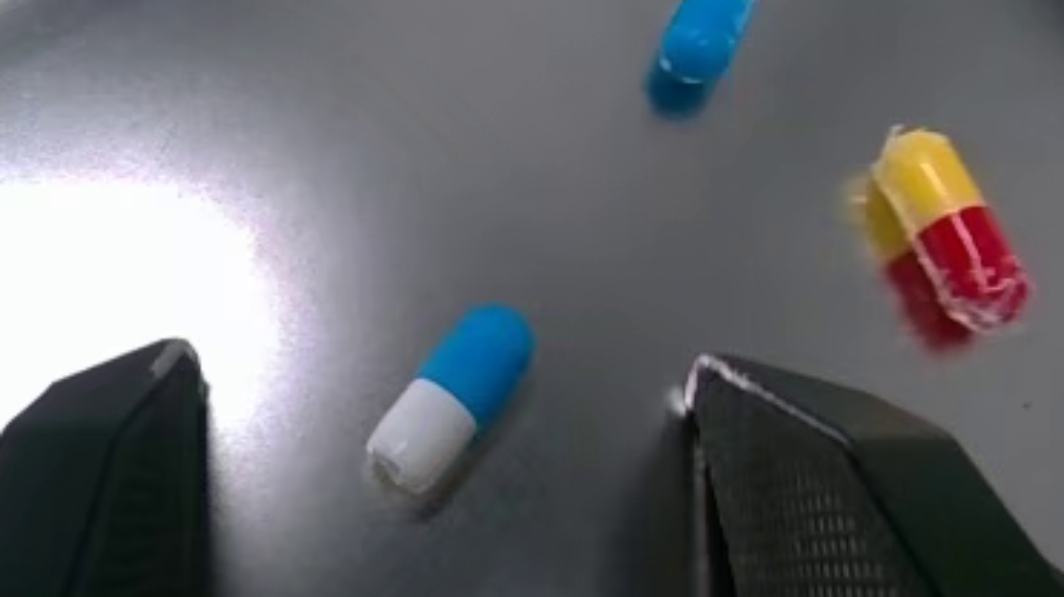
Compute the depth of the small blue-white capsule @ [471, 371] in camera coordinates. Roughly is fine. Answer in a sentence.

Looking through the camera, the small blue-white capsule @ [471, 371] is about 10 centimeters away.

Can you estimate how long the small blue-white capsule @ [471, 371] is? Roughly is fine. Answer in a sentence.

Along its longest axis, the small blue-white capsule @ [471, 371] measures 2 centimeters.

